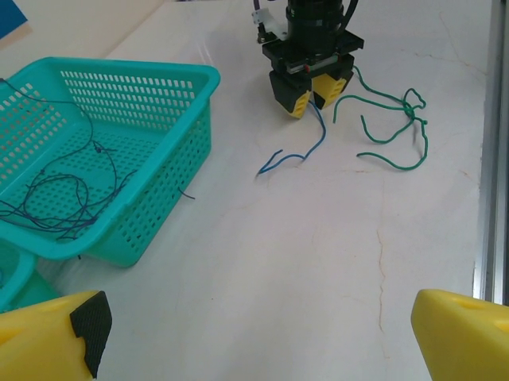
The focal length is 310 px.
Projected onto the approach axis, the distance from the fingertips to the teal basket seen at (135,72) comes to 37 centimetres.
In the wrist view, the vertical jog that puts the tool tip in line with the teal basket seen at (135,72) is 3 centimetres up.
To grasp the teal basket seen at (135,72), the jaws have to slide left.
